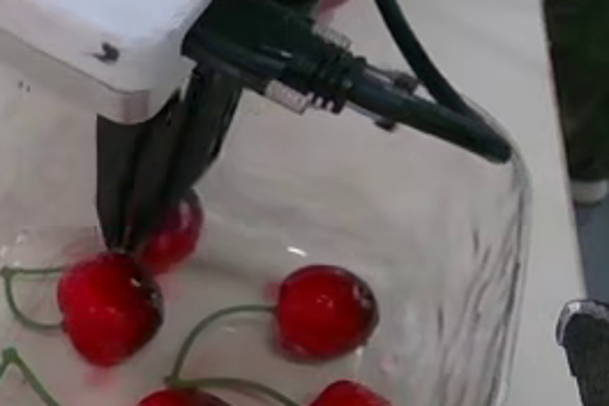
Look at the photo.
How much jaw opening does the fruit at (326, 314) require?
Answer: 1.2 inches
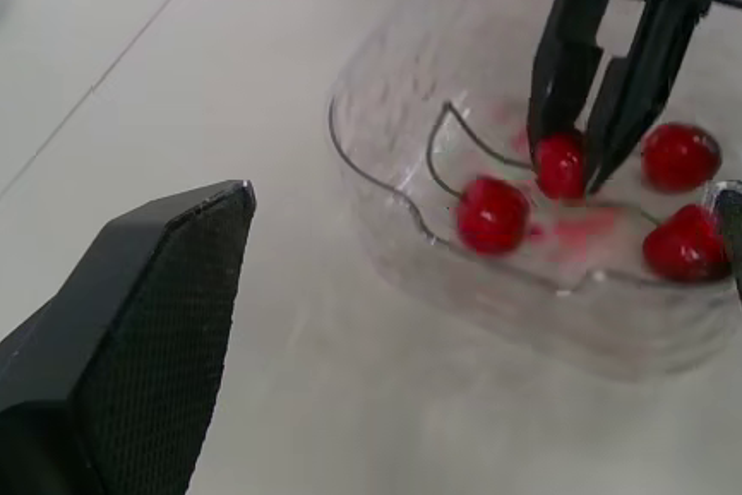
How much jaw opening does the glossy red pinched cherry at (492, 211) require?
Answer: 1.1 inches
